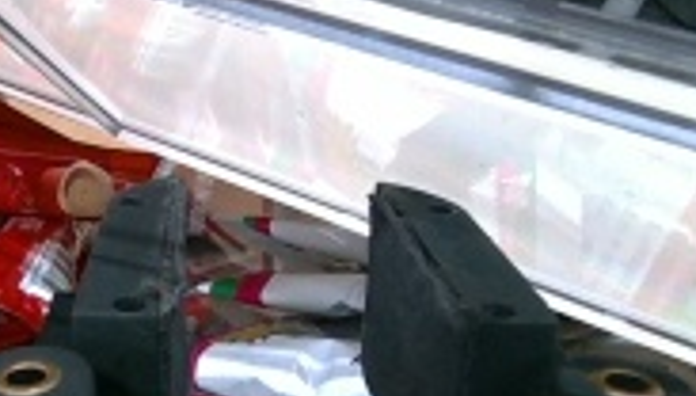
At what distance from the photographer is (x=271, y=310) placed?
7.09 inches

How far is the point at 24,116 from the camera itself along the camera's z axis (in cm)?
21.4

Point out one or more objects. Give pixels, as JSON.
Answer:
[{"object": "raised clear lid", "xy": [469, 13]}]

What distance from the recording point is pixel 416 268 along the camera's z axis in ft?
0.29

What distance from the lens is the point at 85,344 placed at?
0.234ft

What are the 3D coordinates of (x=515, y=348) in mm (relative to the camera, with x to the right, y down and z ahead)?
(14, 13, 76)

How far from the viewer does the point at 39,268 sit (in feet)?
0.55

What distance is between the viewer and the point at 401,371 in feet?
0.30

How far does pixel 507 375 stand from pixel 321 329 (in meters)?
0.10

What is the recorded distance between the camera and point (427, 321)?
84 millimetres

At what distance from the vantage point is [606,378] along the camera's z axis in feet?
0.25

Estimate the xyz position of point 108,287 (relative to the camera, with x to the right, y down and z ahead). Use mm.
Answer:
(-23, 9, 77)
